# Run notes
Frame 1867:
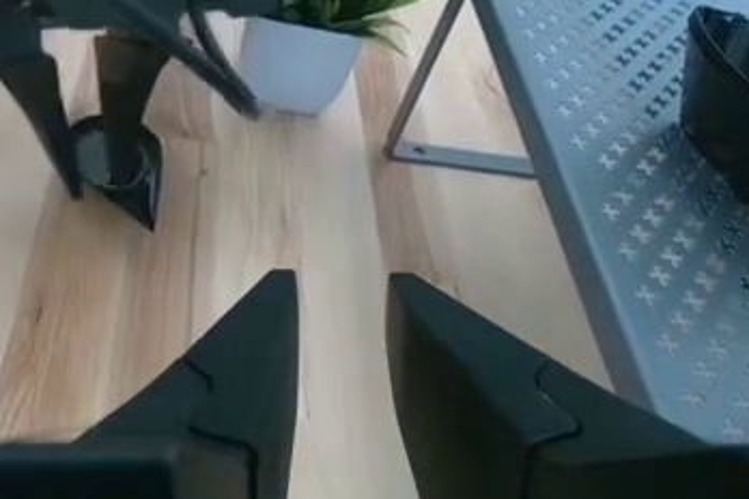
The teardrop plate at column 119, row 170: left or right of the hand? left
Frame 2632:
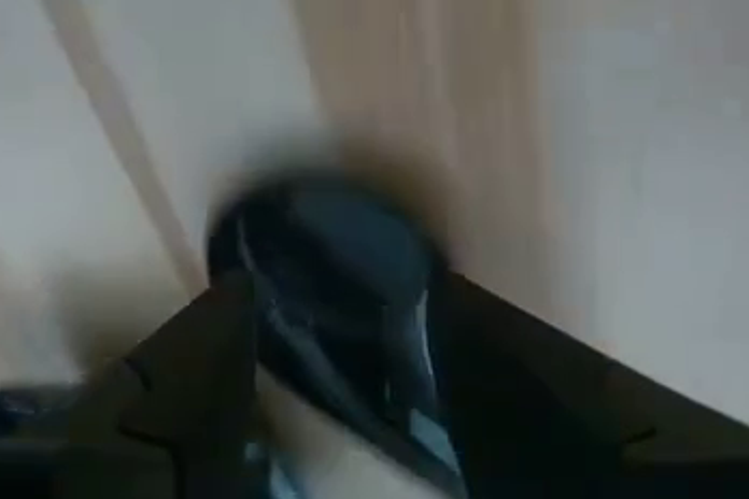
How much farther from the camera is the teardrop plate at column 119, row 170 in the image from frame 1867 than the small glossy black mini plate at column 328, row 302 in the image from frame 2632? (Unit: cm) 21.5 cm
